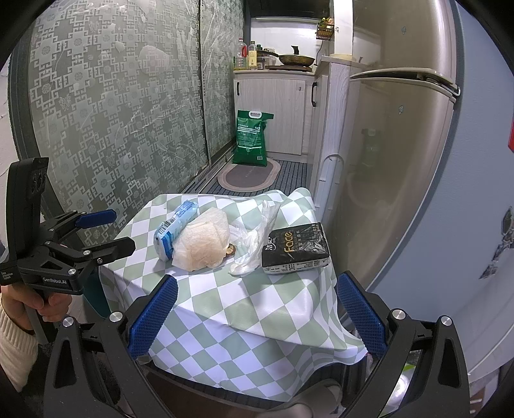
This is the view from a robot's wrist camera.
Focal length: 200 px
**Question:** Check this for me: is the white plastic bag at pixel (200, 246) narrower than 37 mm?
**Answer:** nope

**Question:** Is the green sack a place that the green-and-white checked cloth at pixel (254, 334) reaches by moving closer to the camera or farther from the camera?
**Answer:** farther

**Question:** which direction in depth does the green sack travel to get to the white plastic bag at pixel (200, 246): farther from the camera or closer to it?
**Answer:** closer

